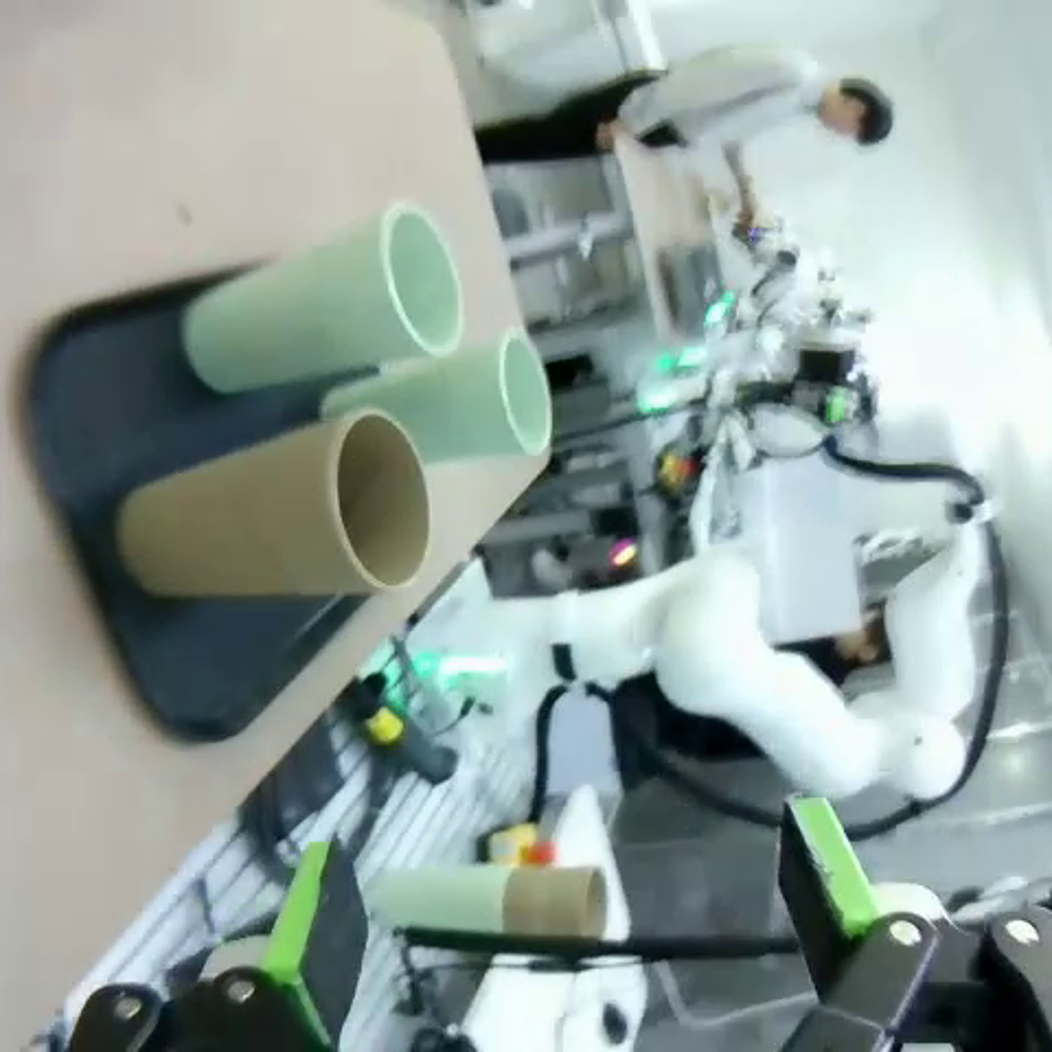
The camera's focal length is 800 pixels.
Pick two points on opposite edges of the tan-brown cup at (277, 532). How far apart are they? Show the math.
Real size ≈ 7.1 cm
Opposite edges: (254, 448), (294, 591)
Size in pixels = √((294 - 254)² + (591 - 448)²) = 148 px
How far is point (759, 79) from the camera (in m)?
2.043
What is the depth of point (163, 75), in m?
0.443
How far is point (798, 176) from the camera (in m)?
4.319
